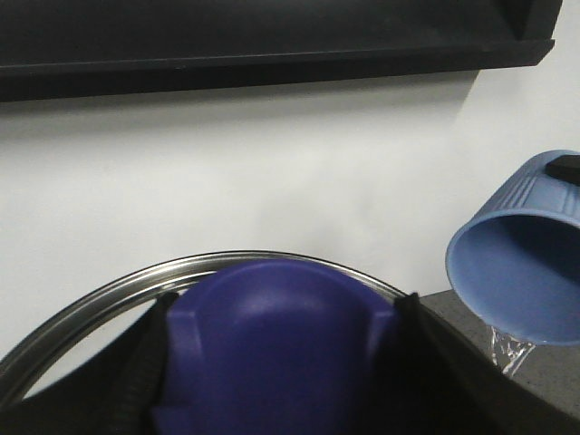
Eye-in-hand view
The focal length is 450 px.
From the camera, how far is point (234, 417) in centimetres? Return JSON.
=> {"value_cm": 10.2}
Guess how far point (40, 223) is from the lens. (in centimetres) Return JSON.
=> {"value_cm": 36.6}
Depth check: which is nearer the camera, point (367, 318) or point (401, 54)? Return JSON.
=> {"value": "point (367, 318)"}
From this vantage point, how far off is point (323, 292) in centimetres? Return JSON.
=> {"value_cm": 11.5}
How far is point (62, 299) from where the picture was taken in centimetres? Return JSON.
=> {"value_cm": 40.3}
